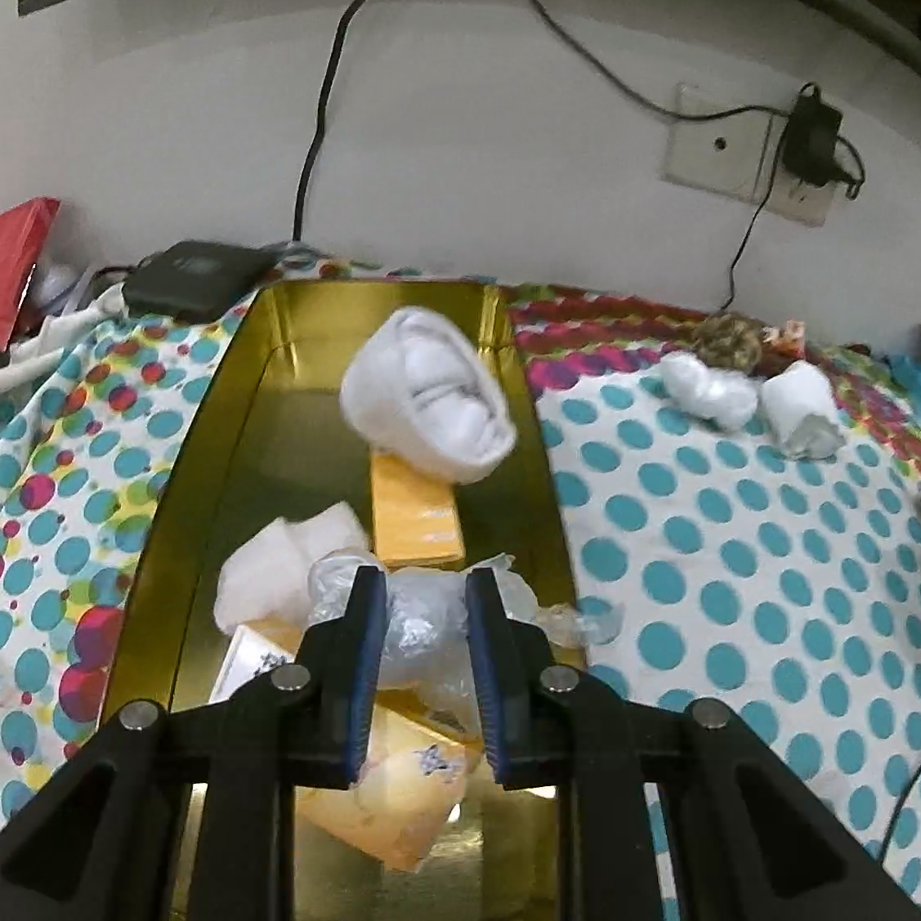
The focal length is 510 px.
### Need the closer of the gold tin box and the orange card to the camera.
orange card

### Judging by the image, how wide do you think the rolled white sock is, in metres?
0.062

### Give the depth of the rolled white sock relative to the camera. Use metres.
0.166

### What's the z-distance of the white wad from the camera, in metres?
0.180

